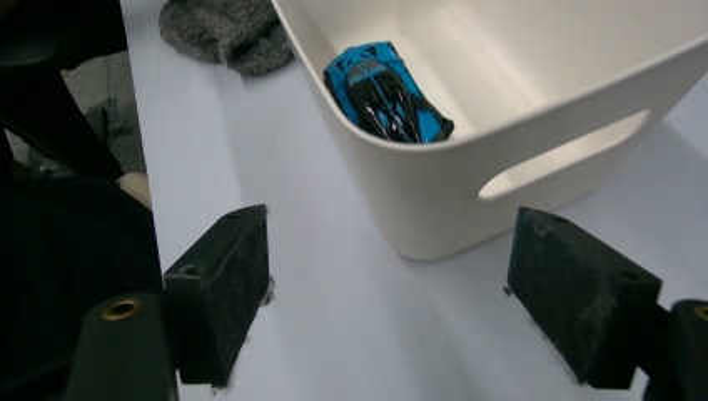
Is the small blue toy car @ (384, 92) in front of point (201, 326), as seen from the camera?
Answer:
no
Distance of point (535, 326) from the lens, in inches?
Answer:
8.8 inches
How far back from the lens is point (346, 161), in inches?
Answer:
11.9 inches
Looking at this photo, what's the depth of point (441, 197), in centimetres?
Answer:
15.8 centimetres
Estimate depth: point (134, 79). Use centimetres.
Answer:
40.1 centimetres
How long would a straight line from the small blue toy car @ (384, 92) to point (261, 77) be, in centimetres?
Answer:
15.1 centimetres
